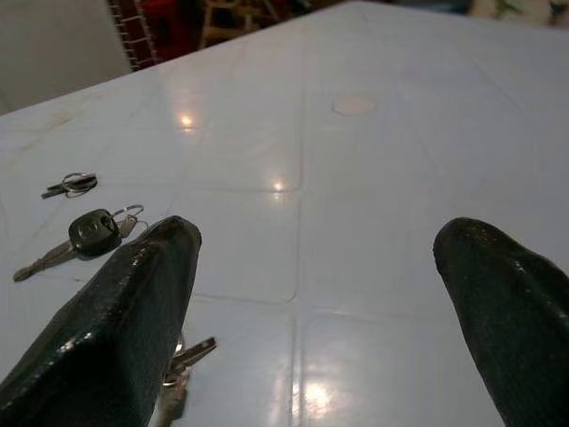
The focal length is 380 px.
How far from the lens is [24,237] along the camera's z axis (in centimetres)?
31.0

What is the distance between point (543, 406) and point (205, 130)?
407 mm

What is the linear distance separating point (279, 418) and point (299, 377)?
0.85 inches

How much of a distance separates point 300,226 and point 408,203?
0.271 feet

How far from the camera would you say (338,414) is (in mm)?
174

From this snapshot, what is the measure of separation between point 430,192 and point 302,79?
0.962 feet

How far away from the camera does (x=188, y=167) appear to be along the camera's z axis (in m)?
0.365

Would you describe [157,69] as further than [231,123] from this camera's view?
Yes

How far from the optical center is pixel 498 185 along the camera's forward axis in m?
0.290

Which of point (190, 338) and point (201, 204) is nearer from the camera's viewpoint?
point (190, 338)

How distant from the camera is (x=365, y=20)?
81.3 centimetres

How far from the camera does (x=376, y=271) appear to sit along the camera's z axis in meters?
0.237

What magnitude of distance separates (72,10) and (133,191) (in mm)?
782

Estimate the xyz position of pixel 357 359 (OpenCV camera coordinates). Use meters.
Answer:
(0.037, 0.074, 0.193)

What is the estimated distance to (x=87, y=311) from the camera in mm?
61

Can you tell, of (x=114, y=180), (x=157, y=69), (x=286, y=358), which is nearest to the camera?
(x=286, y=358)

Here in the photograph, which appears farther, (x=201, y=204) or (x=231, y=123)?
(x=231, y=123)

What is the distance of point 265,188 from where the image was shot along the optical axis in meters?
0.323

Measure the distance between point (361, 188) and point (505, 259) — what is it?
233mm

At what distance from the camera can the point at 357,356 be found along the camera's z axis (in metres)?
0.195

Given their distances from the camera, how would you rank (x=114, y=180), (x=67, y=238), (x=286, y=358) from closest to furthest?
(x=286, y=358), (x=67, y=238), (x=114, y=180)

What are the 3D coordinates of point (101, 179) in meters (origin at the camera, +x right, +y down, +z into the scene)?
(-0.177, -0.033, 0.366)

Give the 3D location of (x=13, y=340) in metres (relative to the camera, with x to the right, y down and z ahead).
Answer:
(-0.163, 0.076, 0.229)
